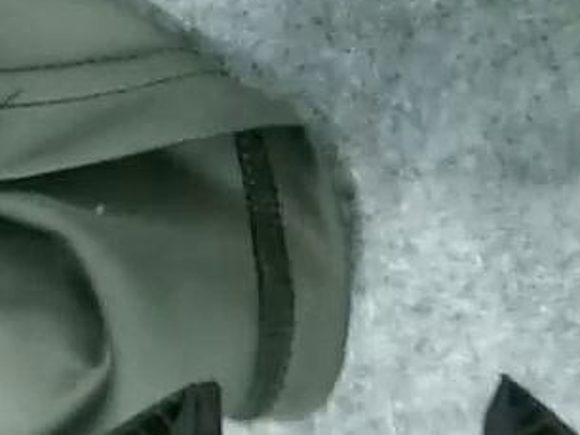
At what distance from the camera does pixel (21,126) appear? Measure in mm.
151 mm.
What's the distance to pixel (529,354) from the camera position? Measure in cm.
17.3 cm.
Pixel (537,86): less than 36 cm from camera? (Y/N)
Y.
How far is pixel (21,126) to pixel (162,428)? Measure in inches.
2.5 in.
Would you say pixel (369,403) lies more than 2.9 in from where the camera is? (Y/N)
Y.
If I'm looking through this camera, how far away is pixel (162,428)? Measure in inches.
4.7 in.
